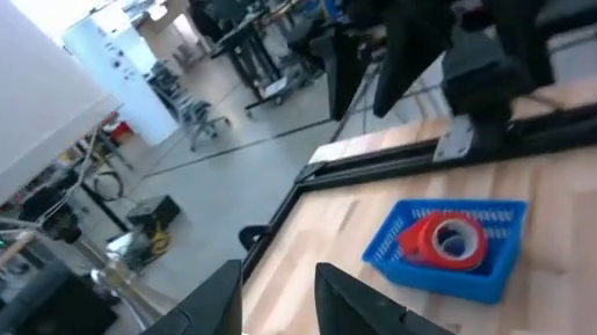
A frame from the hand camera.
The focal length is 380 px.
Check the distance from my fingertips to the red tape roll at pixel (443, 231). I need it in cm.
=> 37.4 cm
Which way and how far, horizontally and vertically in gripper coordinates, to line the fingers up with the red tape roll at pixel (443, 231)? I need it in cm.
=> right by 21.1 cm and down by 10.7 cm
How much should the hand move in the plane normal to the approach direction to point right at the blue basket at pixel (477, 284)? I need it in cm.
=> right by 22.6 cm and down by 14.4 cm
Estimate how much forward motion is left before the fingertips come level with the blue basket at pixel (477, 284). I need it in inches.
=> 9.3 in
